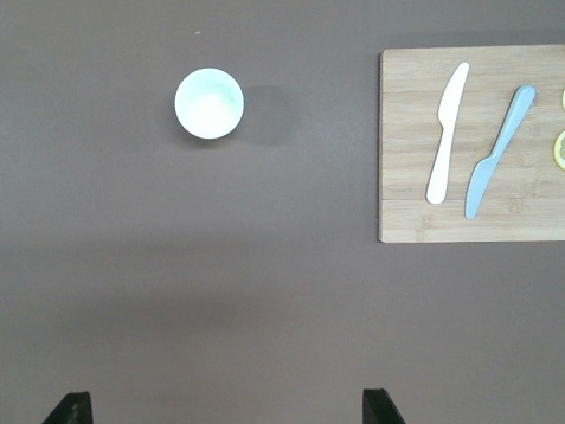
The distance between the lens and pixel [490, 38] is 58.5 centimeters.
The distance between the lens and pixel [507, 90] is 57.7 centimeters.
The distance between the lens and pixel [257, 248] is 59.8 centimeters.
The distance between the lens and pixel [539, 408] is 61.7 centimeters.
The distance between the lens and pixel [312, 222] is 59.7 centimeters.
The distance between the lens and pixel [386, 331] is 60.8 centimeters.
